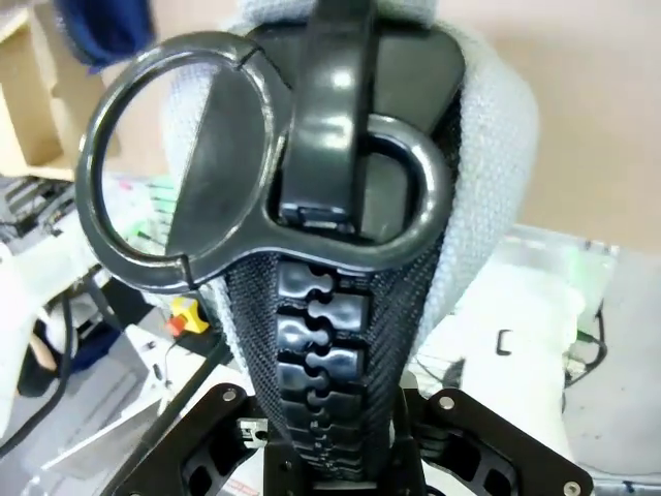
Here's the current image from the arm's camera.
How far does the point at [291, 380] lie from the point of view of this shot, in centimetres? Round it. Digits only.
7
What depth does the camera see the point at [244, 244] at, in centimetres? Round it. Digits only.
6
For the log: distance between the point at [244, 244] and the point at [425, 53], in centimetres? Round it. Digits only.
5
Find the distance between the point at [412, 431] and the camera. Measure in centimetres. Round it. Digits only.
10
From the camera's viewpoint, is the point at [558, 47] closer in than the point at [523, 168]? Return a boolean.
false
